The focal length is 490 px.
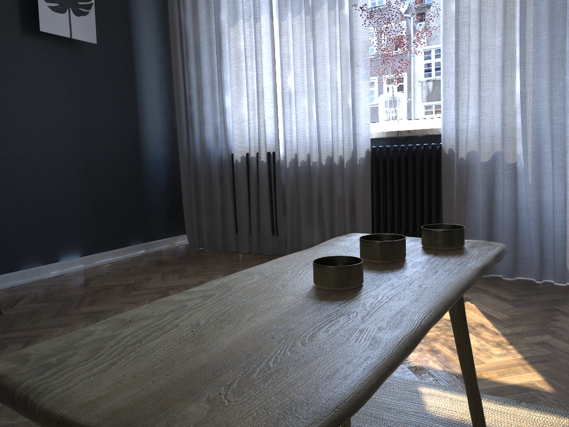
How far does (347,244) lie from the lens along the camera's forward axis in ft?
2.91

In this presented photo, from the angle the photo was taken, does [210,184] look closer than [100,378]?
No

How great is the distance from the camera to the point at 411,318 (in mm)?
489

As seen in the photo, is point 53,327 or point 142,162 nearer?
point 53,327

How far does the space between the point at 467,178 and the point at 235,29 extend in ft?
6.24

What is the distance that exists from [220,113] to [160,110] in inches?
25.3

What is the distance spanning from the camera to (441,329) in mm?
1955

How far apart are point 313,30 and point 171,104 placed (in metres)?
1.50

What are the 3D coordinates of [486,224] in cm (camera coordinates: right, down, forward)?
(110, 2, 269)

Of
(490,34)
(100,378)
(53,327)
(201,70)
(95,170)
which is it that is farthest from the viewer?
(201,70)

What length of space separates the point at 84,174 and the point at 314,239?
1647 millimetres

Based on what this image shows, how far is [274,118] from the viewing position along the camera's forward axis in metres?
3.41

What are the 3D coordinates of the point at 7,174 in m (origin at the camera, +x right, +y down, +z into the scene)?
(-1.67, -0.28, 2.96)

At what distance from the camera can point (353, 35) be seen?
2.96 m

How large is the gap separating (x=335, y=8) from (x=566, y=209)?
1.75m

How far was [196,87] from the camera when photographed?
3705mm

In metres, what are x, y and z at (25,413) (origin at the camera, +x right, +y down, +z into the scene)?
(-0.19, 0.14, 0.36)

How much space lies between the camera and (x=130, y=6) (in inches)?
145

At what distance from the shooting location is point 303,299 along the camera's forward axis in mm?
562

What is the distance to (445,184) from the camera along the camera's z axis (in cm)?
283

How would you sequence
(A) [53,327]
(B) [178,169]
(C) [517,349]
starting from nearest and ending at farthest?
(C) [517,349]
(A) [53,327]
(B) [178,169]

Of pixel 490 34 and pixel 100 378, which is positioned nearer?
pixel 100 378

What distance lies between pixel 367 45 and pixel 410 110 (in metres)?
0.55
